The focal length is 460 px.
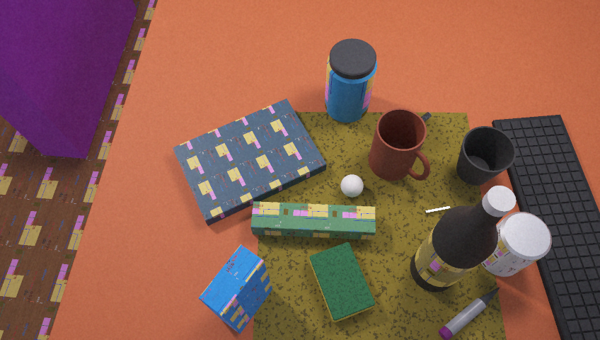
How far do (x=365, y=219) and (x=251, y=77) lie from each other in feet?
1.266

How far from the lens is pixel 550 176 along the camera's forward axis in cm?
82.2

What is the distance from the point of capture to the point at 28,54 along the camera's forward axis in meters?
1.511

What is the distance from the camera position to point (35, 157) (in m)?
1.934

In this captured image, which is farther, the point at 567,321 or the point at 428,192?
the point at 428,192

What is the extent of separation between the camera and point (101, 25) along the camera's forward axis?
1.961 m

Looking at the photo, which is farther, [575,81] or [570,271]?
[575,81]

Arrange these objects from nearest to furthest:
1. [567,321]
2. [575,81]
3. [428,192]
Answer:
1. [567,321]
2. [428,192]
3. [575,81]

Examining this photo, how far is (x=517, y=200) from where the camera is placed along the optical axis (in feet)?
2.663

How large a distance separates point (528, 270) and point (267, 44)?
66.0cm

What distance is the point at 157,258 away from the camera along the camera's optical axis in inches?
30.73

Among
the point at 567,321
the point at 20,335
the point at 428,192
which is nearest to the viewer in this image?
the point at 567,321

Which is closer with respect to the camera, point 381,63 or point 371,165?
point 371,165

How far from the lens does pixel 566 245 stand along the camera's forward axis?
76.3 cm

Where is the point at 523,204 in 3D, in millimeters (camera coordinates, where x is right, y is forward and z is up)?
(387, 800, -59)

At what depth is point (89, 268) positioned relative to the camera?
77.4cm

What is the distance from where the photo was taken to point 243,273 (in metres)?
0.592

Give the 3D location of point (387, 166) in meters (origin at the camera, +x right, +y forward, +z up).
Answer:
(0.150, 0.793, 0.007)

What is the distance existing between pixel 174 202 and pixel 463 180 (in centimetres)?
52.1

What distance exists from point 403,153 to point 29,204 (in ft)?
5.468

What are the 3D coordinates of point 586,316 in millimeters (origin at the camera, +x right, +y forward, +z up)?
(443, 713, -226)

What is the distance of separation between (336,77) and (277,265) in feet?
1.090

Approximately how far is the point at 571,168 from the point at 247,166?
0.578 m
